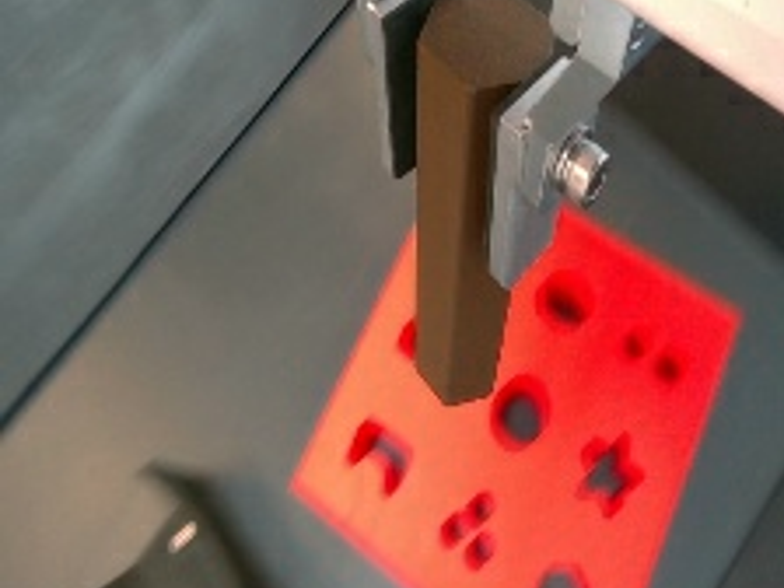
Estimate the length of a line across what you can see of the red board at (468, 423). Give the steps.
True size: about 23.3 cm
Edge pixels: (347, 365), (669, 519)
Size in pixels = sqrt((669 - 347)^2 + (519 - 365)^2) = 357 px
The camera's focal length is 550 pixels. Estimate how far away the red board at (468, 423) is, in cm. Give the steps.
Depth = focal length * true size / size in pixels = 550 * 23.3 / 357 = 35.9 cm
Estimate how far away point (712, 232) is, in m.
0.440
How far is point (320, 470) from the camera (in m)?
0.390
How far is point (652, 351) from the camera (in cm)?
37.6
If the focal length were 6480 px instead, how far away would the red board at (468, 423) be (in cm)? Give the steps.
Depth = focal length * true size / size in pixels = 6480 * 23.3 / 357 = 422.9 cm
